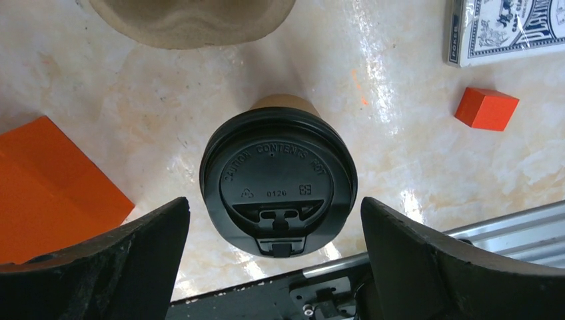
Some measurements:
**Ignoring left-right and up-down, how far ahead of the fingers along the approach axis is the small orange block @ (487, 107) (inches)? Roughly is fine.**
3 in

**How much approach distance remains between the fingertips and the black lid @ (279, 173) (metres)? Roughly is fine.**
0.01 m

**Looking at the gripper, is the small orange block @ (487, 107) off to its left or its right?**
right

